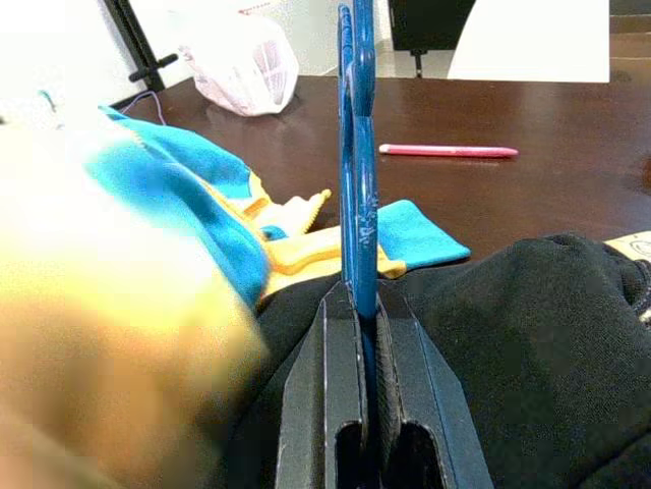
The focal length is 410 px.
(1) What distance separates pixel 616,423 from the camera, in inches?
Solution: That's 4.5 inches.
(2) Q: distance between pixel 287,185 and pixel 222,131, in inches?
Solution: Straight line: 8.8 inches.
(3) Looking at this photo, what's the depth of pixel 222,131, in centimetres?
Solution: Estimated at 59.9 centimetres.
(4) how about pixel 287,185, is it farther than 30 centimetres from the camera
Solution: Yep
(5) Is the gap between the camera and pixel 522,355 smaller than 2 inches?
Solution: Nope
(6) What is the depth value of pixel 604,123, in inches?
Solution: Pixel 604,123 sits about 16.3 inches away.
